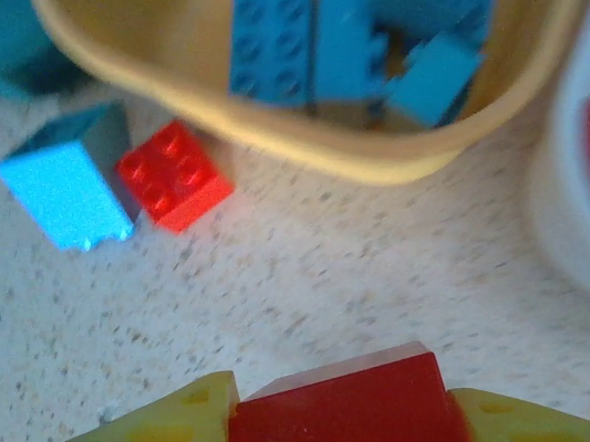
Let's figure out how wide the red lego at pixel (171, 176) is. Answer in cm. Best guess: 3.0 cm.
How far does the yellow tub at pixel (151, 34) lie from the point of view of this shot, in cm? The camera is 17.9 cm from the yellow tub at pixel (151, 34).
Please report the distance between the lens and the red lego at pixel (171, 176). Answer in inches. Estimated at 6.5 in.
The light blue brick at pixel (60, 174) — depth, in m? Roughly 0.153 m from the viewpoint.
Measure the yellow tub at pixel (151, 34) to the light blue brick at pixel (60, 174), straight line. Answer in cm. Around 7.1 cm, point to point.
